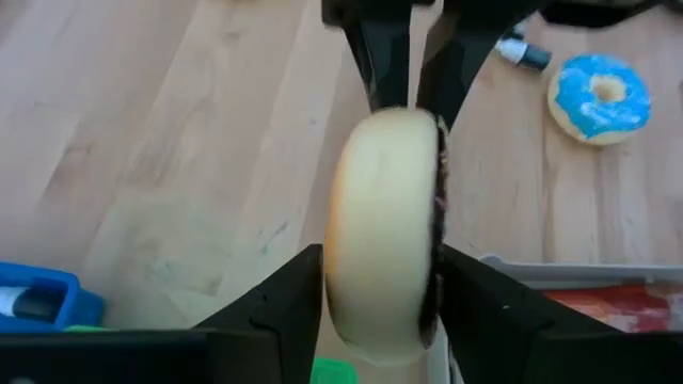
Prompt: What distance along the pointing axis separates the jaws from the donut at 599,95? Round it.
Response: 20 centimetres.

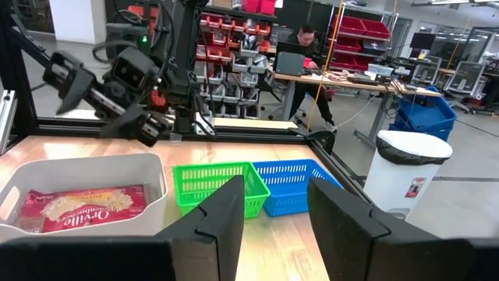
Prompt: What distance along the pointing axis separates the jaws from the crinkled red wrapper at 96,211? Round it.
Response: 20 centimetres.

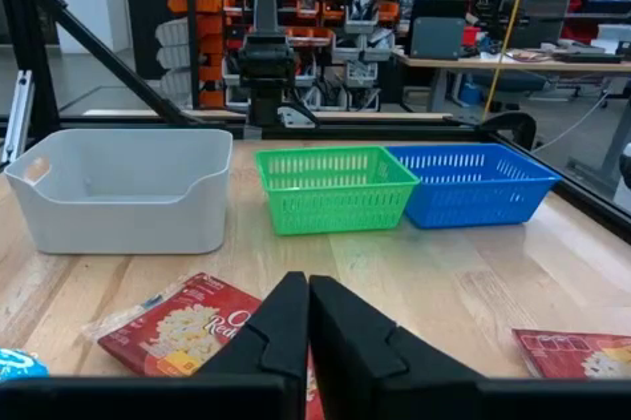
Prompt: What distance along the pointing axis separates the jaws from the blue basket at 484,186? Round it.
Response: 31 centimetres.

